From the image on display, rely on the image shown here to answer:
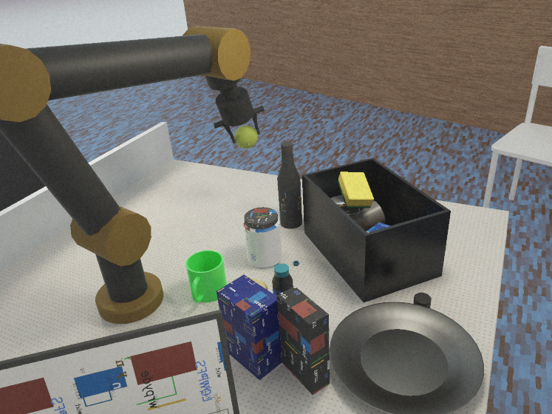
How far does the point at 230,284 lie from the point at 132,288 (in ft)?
0.867

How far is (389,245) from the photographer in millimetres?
950

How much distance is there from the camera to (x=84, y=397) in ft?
2.168

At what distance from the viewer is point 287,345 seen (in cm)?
82.4

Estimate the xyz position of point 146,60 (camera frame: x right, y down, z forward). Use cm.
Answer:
(-23.7, -26.8, 87.1)

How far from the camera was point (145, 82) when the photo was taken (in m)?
0.903

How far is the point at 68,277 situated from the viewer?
3.757 feet

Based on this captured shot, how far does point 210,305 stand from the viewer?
3.358 feet

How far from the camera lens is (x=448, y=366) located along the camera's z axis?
83.8 centimetres

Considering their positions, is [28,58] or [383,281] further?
[383,281]

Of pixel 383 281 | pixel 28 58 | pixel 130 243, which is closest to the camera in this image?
pixel 28 58

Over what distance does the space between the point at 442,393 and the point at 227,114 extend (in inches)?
29.30

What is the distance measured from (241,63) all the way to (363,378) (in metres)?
0.695

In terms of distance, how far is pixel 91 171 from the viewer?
33.49 inches

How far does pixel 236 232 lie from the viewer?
126.8 cm

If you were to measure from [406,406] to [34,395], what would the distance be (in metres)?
0.556

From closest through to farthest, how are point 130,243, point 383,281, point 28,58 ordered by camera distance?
point 28,58 → point 130,243 → point 383,281

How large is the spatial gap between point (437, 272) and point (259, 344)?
0.461 metres

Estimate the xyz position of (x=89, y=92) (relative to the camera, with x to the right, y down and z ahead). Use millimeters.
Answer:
(-323, -197, 822)

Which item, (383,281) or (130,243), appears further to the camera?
(383,281)

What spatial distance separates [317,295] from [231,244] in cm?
29.6

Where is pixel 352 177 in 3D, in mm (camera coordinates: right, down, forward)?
(181, -69, 1126)
